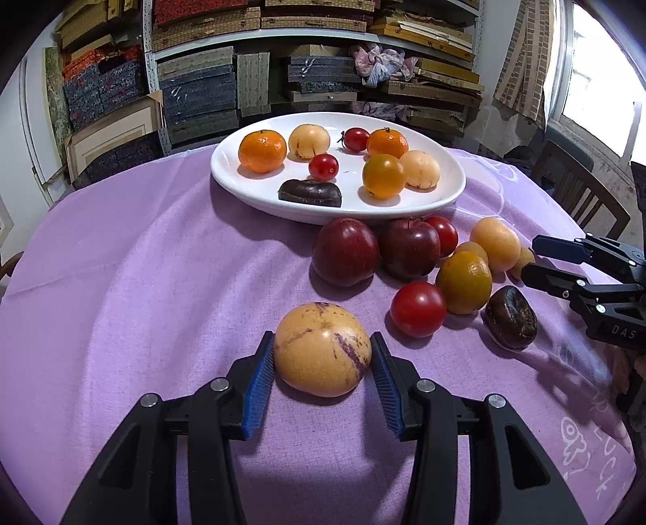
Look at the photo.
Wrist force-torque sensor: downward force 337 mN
Input: Check whether the distance from the camera to pixel (208,406) is below 2 in. Return a boolean.
Output: False
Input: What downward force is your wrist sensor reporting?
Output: My wrist sensor is reporting a downward force of 337 mN.
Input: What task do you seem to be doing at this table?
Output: Sorting or moving small fruits
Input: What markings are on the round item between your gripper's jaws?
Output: It has dark purplish streaks on its pale yellow-orange skin.
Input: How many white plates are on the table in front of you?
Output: One
